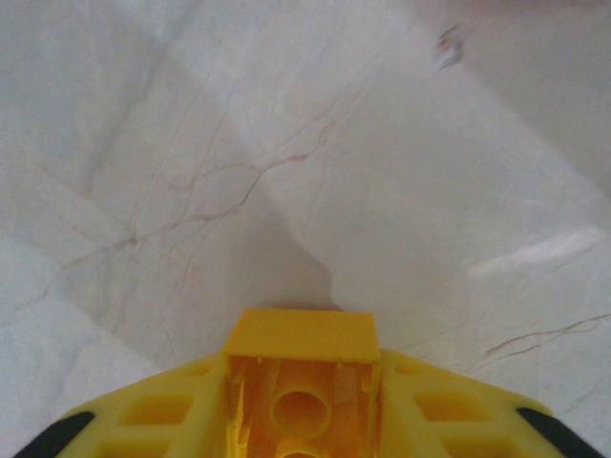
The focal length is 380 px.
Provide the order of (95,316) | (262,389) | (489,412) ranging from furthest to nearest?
(95,316), (262,389), (489,412)

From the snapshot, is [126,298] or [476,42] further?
[126,298]

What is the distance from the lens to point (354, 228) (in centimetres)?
8.9

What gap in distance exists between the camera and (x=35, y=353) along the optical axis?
11.5 cm

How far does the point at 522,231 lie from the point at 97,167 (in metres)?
0.104

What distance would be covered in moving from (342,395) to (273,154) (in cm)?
5.9

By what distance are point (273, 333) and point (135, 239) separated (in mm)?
46

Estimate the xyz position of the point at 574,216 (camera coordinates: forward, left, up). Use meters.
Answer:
(0.081, -0.060, 0.003)

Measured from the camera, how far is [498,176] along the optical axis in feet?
0.266

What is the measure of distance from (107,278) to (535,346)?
0.112 m

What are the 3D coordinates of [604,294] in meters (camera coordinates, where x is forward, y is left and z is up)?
(0.084, -0.069, -0.014)

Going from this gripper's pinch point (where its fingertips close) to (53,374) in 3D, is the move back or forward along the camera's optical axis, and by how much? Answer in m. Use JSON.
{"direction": "forward", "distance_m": 0.024}

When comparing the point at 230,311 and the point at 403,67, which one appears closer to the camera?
the point at 403,67

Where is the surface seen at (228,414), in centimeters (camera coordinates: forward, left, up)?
(7.7, 1.5, -3.8)

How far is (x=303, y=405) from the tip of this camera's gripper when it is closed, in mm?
9

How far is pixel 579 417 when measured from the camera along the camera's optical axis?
9.2cm

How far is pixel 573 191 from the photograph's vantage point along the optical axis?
0.261 ft

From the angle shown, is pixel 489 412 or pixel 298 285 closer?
pixel 489 412

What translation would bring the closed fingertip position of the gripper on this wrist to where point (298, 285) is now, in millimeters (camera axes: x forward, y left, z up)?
(2, 1, 21)

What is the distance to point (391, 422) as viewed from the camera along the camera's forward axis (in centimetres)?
6.8

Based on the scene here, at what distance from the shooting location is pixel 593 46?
72 mm

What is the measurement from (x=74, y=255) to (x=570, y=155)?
0.409 ft

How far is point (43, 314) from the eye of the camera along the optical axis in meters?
0.111

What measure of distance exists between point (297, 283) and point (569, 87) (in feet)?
0.237

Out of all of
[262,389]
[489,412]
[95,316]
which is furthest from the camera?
[95,316]

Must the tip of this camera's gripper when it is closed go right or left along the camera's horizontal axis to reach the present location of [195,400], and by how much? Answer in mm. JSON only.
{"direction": "left", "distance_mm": 20}

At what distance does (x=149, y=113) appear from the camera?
3.55 inches
